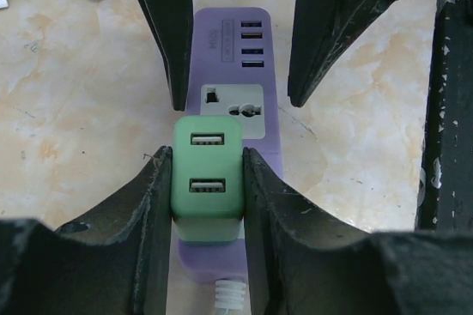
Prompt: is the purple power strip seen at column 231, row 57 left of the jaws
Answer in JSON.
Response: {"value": false}

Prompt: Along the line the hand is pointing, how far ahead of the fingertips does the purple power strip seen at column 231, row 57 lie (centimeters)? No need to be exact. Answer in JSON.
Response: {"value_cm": 8}

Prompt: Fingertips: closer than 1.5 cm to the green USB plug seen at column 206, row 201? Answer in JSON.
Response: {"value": false}

